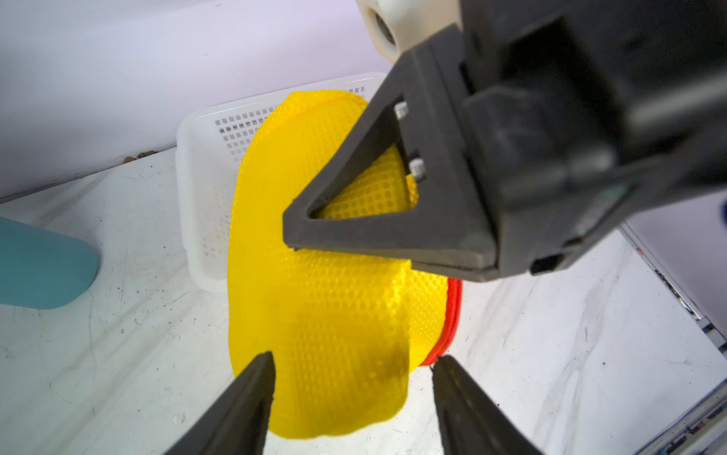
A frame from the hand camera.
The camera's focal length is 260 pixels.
1. What is the forward (approach-axis) distance from the jaw tips to the laundry bag near (334,307)?
approx. 1.8 cm
2. What is the forward (approach-axis) distance from the jaw tips to the white perforated basket near (197,157)?
approx. 31.7 cm
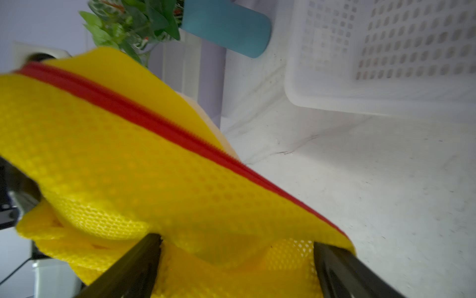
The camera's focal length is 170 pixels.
3. What is the forward (approach-axis) distance from the jaw tips to the white perforated basket near (386,51)?
approx. 19.6 cm
